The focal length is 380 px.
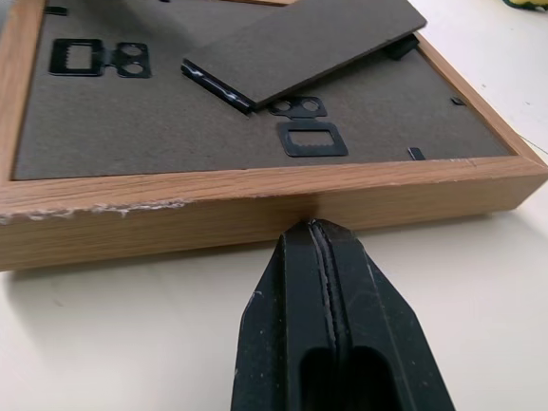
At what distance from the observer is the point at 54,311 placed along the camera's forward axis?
9.0 cm

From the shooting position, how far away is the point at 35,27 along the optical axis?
0.394 feet

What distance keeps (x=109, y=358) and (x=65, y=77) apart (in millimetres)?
80

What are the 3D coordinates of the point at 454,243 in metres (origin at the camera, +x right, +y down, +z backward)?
(0.068, 0.014, -0.140)

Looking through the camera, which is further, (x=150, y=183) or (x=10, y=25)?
(x=10, y=25)

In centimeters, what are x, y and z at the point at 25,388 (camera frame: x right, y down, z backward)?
(-5.2, 3.8, -7.8)

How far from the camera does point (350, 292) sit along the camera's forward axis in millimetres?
65

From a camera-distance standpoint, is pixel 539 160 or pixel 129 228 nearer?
pixel 129 228

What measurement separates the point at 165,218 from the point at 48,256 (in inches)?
1.09

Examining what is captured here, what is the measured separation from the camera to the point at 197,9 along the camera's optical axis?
0.521ft

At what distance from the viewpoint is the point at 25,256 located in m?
0.082

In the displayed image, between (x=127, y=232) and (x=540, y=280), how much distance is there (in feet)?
0.463

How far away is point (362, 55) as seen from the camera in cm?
14.7

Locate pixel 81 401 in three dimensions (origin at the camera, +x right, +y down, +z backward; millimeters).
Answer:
(-41, 41, -79)

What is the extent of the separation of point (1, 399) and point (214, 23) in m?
0.142

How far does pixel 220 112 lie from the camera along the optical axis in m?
0.114

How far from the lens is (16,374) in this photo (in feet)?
0.261

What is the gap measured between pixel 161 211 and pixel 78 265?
3.1 centimetres

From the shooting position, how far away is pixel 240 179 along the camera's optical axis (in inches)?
3.58

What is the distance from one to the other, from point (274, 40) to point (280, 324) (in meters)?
0.109
